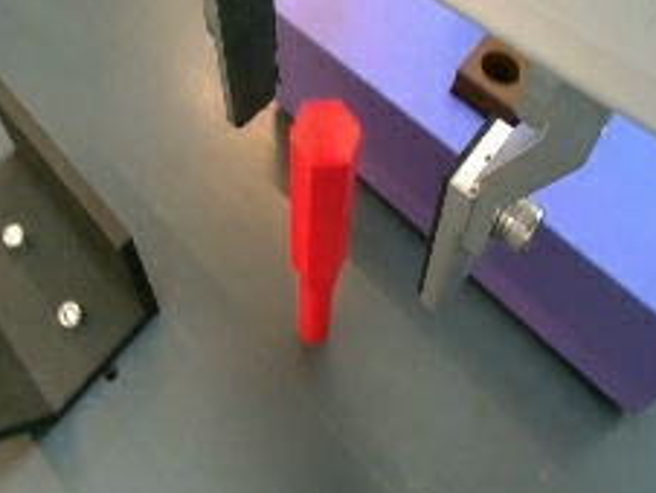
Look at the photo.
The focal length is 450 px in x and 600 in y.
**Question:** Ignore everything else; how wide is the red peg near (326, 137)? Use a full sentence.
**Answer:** The real-world width of the red peg near (326, 137) is close to 21 millimeters.

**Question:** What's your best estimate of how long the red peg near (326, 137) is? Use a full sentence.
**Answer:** The longest measurement of the red peg near (326, 137) is around 93 millimeters.

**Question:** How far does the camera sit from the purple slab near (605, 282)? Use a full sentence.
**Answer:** From the viewpoint of this photo, the purple slab near (605, 282) is 180 millimeters away.

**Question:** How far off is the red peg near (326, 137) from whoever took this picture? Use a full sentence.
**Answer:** In camera coordinates, the red peg near (326, 137) has a depth of 140 millimeters.

